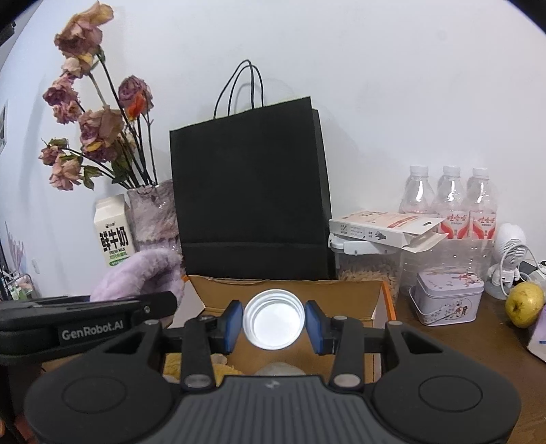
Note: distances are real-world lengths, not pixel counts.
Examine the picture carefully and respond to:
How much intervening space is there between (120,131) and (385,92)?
0.45m

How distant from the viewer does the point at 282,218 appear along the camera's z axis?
353 millimetres

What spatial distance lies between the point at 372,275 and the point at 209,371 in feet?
1.10

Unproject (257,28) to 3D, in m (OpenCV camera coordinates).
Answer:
(-0.031, -0.423, 0.356)

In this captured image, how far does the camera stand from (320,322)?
4.16 inches

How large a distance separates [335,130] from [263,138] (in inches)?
5.78

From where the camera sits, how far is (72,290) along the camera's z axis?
85.6 cm

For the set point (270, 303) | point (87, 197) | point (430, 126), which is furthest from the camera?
point (87, 197)

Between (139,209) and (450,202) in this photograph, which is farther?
(139,209)

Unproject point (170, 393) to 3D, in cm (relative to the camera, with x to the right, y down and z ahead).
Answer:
(-2.4, 3.4, 4.8)

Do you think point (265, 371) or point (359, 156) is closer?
point (265, 371)

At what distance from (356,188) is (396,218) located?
0.11 m

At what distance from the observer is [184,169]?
384mm

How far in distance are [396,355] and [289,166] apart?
293 mm

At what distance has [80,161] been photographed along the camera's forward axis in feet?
1.18

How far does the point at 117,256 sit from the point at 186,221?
17.3cm

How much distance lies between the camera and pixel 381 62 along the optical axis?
0.32 m

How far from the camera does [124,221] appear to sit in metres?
0.42

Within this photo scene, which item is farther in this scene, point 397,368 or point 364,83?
point 364,83

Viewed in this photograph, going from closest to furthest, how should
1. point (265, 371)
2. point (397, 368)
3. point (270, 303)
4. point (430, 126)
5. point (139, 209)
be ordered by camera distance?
point (397, 368) < point (270, 303) < point (265, 371) < point (430, 126) < point (139, 209)

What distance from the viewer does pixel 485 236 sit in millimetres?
316

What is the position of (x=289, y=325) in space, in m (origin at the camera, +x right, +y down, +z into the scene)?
(0.009, 0.045, 0.139)

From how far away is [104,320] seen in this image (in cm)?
9.3
